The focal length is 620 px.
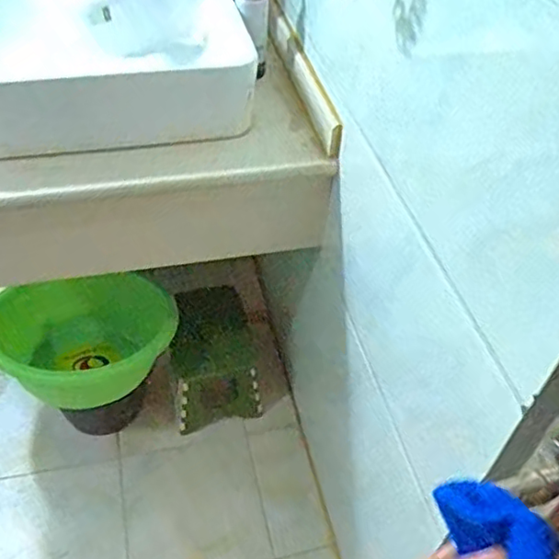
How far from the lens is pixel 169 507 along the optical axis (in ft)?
4.387

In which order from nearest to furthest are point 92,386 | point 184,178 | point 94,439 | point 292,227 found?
point 184,178, point 292,227, point 92,386, point 94,439

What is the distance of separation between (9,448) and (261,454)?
0.580m

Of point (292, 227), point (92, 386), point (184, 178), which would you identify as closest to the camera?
point (184, 178)

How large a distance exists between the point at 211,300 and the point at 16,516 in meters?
0.651

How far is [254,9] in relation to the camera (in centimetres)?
109.3

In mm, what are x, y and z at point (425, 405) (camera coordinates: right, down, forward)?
(226, 197, 968)

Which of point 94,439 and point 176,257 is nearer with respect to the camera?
point 176,257

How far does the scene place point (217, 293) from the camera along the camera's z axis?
146.8 centimetres

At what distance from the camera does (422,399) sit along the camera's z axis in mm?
966

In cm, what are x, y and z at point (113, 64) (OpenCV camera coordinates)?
(-31.1, -40.1, 116.2)

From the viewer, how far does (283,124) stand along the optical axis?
1.028m

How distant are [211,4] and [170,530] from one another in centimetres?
106.2

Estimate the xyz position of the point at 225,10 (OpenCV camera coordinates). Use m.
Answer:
(-0.105, -0.519, 1.207)

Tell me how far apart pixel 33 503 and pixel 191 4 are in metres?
1.110

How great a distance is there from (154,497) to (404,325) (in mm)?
743

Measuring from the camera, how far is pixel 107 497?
1393 mm

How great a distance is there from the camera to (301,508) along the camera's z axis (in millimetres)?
1319

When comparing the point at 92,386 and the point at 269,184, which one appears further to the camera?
the point at 92,386

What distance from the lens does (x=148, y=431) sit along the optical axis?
1440 millimetres

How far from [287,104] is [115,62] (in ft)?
1.123

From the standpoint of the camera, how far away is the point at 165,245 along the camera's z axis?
1.060m

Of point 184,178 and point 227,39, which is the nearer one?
point 184,178
